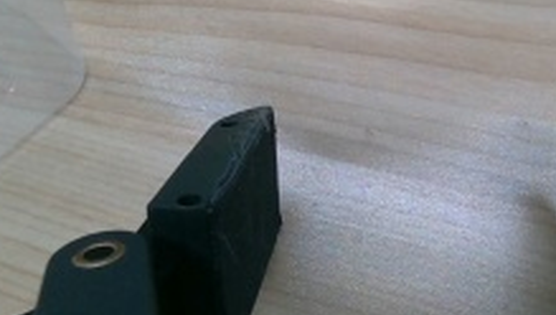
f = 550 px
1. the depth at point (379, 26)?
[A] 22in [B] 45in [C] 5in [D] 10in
[C]
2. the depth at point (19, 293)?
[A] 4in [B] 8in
[A]
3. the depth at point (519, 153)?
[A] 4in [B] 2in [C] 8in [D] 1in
[A]
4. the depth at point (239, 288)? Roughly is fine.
3in.
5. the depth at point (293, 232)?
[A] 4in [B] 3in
[A]
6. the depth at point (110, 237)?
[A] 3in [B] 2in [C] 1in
[A]
